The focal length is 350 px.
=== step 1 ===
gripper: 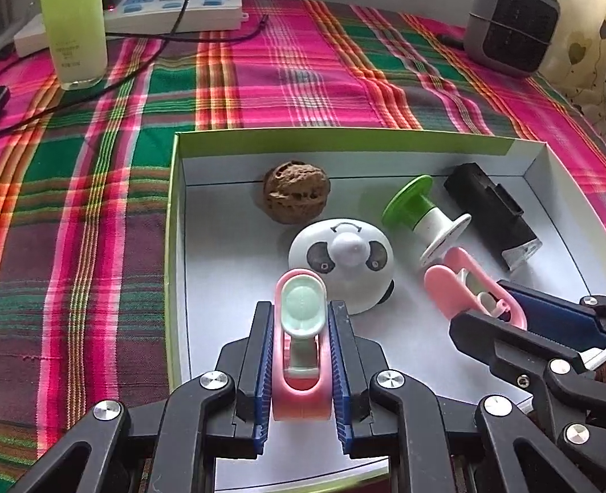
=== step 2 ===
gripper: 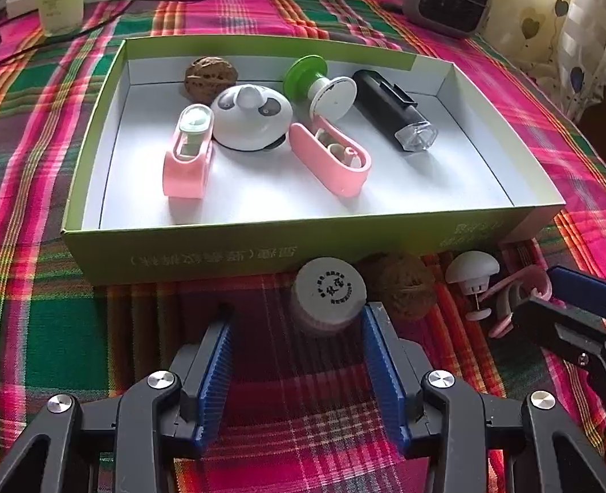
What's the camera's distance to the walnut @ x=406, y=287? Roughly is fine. 125 mm
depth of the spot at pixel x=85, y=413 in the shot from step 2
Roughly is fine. 67 mm
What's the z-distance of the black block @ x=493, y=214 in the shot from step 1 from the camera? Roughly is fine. 170 mm
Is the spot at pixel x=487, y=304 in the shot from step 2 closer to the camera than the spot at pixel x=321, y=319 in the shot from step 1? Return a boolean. false
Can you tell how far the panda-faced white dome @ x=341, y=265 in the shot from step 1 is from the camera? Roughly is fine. 138 mm
